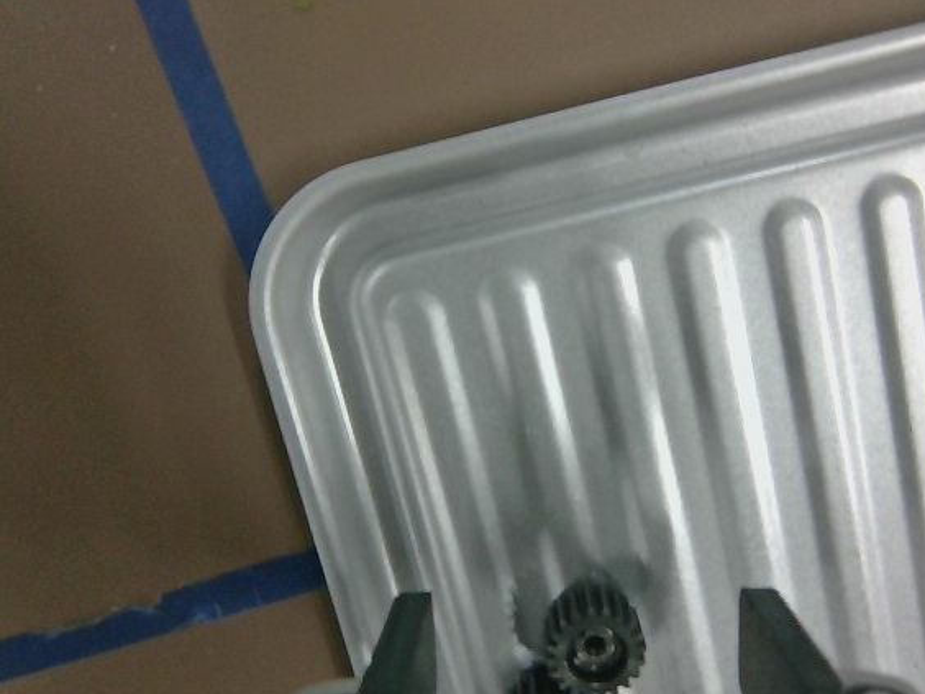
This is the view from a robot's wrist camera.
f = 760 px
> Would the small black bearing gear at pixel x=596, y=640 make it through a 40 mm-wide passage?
Yes.
